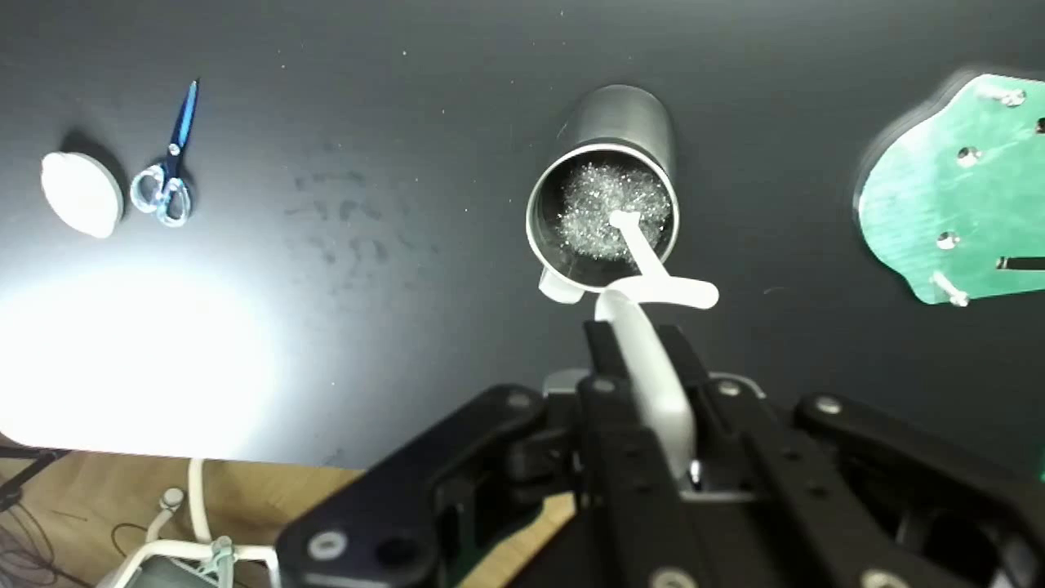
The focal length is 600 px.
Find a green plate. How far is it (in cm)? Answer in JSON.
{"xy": [952, 190], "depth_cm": 48.9}
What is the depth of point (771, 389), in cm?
61.7
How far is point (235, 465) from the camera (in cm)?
186.5
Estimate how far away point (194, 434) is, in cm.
79.5
